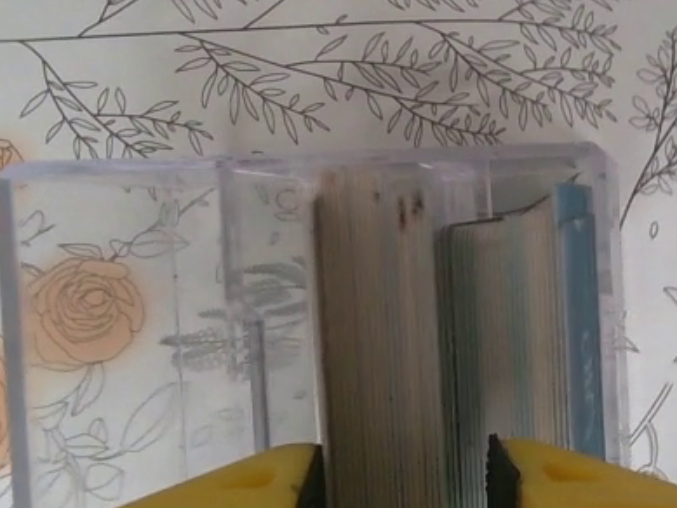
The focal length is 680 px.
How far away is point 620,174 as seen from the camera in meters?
0.16

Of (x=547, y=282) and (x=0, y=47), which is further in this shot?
(x=0, y=47)

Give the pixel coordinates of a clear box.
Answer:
[138, 319]

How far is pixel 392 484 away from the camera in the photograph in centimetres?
10.1

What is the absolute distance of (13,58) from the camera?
16.8 centimetres

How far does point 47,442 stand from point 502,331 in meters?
0.12

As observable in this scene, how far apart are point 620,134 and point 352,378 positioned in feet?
0.33

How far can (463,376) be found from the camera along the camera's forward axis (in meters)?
0.11

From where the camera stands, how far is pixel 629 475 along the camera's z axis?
0.247 ft

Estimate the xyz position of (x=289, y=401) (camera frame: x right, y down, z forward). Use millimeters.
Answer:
(-11, 35, 168)

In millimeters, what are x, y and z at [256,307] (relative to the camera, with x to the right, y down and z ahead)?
(-19, 13, 168)

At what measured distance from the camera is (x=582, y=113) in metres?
0.16

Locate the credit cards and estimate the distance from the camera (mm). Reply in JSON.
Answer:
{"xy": [397, 371], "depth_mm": 102}

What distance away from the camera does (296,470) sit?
0.08 meters

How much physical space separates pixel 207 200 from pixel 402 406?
8.5cm

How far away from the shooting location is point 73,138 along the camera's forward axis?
0.554 ft

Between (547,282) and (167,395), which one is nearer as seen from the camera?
(547,282)

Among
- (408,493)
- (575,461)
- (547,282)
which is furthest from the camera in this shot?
(547,282)

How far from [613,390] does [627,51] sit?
84mm
